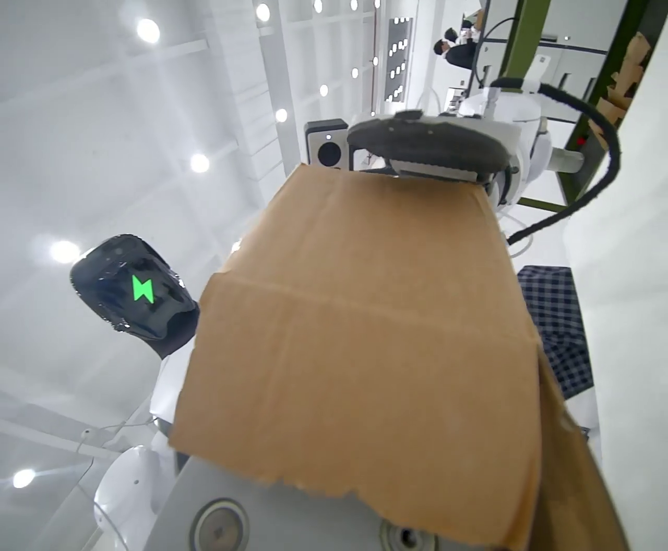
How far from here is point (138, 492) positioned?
12.00 inches

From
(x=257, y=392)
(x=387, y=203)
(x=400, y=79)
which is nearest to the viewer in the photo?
(x=257, y=392)

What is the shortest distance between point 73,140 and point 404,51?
6.240m

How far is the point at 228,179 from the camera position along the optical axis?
166.74 inches

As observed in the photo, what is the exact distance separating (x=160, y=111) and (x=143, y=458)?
4.226m

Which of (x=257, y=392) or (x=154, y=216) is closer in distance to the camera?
(x=257, y=392)

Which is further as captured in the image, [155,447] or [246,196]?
[246,196]

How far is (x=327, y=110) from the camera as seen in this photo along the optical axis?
199.85 inches

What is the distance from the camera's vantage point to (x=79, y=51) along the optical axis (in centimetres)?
242.4

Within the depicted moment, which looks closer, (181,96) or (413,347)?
(413,347)

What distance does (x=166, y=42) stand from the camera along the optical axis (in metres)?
3.049

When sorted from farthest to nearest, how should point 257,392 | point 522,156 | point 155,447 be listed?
1. point 155,447
2. point 522,156
3. point 257,392

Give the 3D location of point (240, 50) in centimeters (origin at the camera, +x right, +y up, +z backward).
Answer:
(-128.2, 321.9, -358.8)

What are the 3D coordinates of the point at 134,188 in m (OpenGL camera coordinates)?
(-2.565, 1.003, -3.239)

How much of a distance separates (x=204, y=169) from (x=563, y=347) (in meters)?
4.495

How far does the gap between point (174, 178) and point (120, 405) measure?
3.424 m

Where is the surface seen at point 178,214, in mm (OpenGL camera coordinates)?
(-2249, 742, -3749)

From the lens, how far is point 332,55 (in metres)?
4.707

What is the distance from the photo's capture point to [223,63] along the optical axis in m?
3.486

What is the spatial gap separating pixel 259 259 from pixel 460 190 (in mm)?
82

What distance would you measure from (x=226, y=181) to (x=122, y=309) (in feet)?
14.003

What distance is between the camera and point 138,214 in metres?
3.338

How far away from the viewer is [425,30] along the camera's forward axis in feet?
15.252
